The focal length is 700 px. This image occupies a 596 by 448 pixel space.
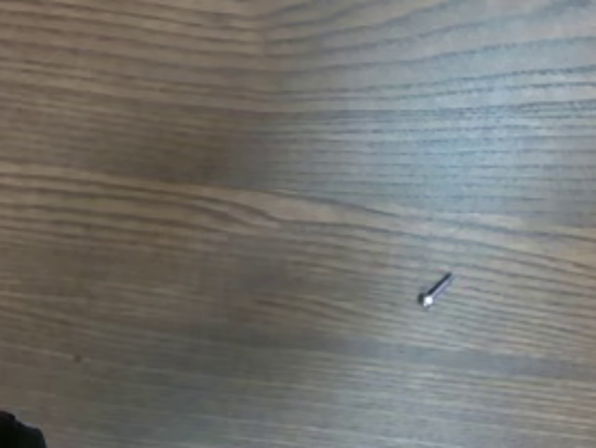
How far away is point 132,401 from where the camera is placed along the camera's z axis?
380mm

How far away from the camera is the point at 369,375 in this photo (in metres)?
0.371

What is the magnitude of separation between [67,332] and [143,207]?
76 mm

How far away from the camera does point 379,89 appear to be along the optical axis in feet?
1.177

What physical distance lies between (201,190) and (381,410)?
15.0 centimetres

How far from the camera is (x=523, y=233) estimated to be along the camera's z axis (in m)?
0.360

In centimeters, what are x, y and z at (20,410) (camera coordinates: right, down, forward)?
(-14.4, 9.7, 38.4)

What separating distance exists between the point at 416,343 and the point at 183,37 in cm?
19.9

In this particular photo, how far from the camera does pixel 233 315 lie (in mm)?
372

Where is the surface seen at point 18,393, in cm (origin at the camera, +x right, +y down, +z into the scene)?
(-14.5, 8.8, 38.3)

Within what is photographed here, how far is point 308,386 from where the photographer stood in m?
0.373

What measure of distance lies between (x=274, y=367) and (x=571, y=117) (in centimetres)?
20.4

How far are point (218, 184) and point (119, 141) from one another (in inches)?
2.16

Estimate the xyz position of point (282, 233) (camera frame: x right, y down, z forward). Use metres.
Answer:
(-0.007, 0.005, 0.367)

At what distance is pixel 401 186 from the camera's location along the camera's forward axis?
1.187 ft

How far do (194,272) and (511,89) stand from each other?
0.190 metres

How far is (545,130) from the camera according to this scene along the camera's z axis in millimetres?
355

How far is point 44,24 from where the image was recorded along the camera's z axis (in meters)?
0.366
